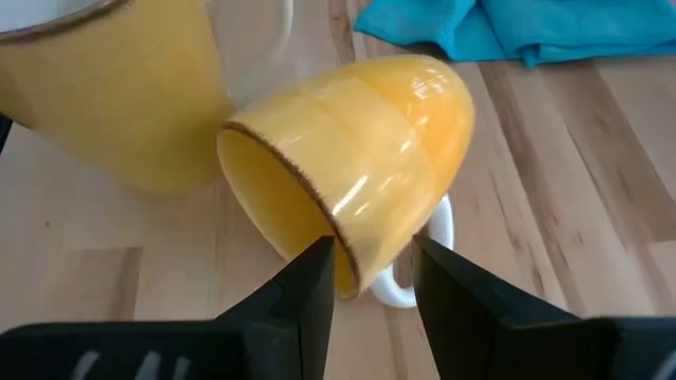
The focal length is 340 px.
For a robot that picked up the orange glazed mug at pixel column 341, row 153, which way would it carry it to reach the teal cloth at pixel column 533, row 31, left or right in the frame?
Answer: Right
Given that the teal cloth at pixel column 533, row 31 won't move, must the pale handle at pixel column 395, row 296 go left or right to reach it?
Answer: Right
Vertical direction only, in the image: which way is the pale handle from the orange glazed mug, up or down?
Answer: Down
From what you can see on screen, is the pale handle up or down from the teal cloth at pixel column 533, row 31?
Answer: Down
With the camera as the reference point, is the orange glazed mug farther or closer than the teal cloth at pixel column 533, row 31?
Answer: Closer
